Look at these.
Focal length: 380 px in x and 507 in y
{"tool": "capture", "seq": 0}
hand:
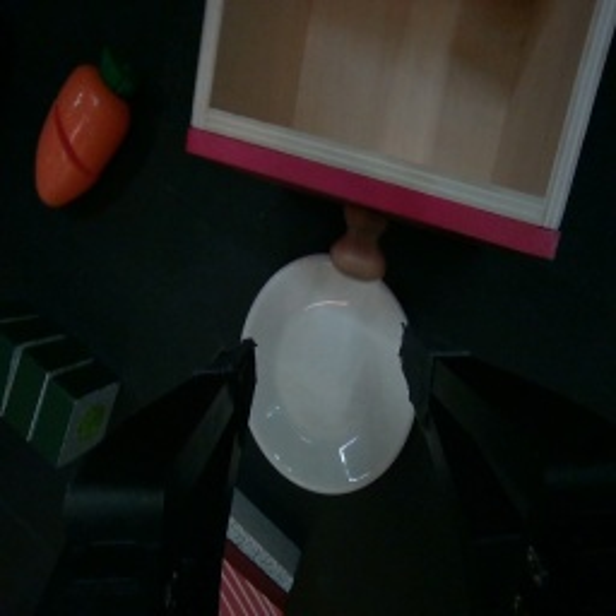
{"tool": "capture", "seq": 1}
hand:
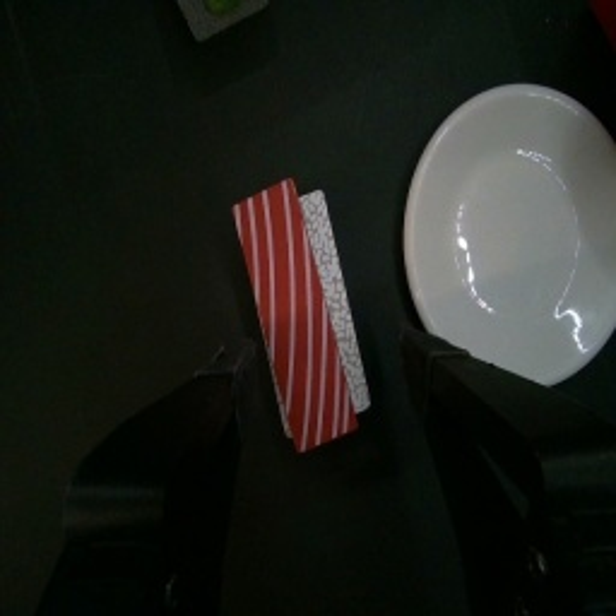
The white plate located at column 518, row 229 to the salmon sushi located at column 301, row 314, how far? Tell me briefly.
They're about 104mm apart.

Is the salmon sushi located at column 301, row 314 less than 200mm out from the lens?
Yes

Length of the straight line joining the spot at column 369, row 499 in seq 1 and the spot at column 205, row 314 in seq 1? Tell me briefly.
About 98mm.

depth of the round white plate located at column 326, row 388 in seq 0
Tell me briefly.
It's roughly 208mm from the lens.

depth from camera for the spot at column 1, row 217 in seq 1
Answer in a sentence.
The spot at column 1, row 217 in seq 1 sits about 180mm away.

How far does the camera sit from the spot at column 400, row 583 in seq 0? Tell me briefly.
207mm, roughly.

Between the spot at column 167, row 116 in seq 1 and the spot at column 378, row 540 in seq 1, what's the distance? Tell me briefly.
My estimate is 178mm.

